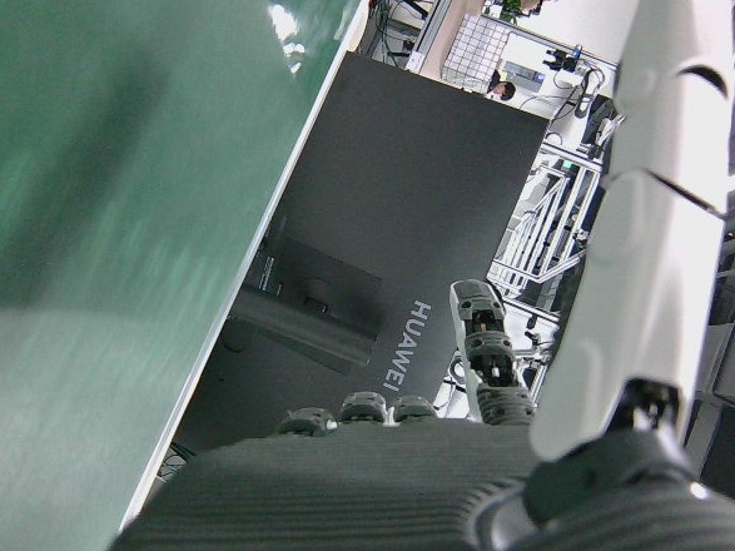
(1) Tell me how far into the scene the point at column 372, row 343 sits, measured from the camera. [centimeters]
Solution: About 57.8 centimeters
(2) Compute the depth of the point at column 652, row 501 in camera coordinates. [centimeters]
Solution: About 6.3 centimeters
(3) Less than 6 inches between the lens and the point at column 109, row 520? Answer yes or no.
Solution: No
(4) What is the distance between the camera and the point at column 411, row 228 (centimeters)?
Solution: About 60.8 centimeters
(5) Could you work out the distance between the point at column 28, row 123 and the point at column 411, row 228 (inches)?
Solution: About 20.2 inches
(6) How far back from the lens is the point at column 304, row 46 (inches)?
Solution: About 9.1 inches
